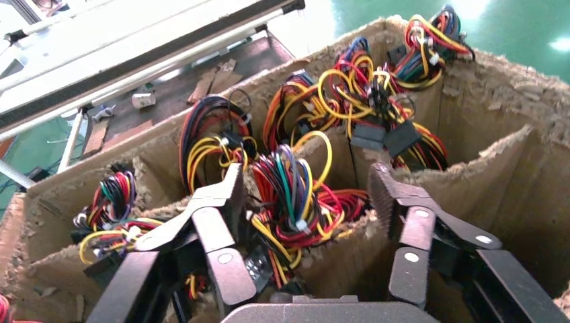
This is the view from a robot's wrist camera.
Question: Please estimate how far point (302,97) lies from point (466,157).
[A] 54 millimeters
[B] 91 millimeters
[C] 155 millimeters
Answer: C

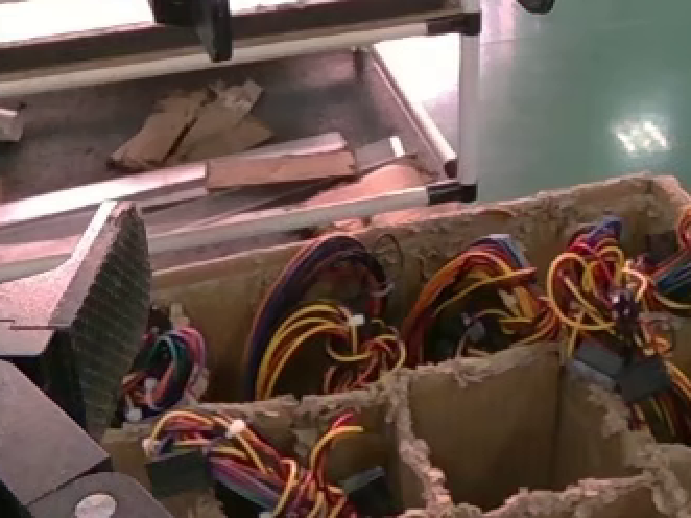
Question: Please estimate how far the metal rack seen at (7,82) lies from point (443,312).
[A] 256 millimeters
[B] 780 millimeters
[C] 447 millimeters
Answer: B

